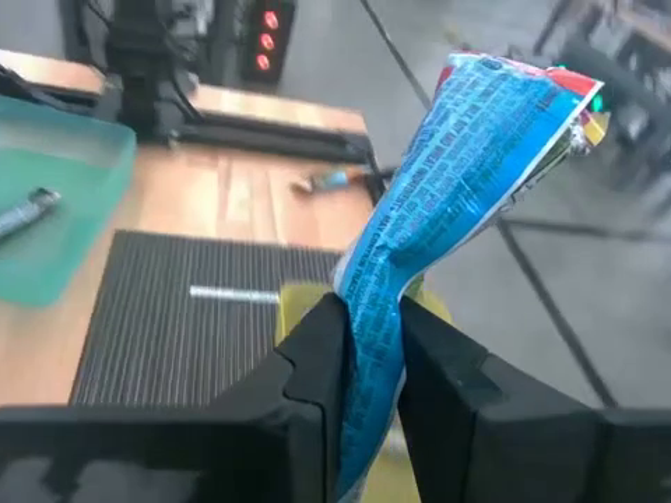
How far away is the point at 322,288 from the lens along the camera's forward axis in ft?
1.581

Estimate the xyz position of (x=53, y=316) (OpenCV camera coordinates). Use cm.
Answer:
(-28.1, 6.5, 43.9)

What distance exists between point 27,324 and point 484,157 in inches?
18.74

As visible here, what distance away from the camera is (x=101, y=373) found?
1.355ft

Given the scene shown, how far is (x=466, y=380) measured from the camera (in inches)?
2.65

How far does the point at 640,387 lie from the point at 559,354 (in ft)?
1.115

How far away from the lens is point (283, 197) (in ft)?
2.191

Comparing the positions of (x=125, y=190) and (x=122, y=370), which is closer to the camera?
(x=122, y=370)

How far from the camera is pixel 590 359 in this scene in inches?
72.07

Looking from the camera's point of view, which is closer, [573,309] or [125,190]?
[125,190]

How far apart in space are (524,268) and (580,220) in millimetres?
759

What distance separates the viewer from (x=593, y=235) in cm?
255.9

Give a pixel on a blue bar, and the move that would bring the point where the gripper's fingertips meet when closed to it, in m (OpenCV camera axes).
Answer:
(456, 196), offset (0.017, -0.029, -0.017)

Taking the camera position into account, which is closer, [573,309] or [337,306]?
[337,306]

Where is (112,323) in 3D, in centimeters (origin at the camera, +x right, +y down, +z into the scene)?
(-22.7, 7.3, 45.0)

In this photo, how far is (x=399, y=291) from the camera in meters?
0.093

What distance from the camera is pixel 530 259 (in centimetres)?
222.4

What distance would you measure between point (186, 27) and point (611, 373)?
1.938 m
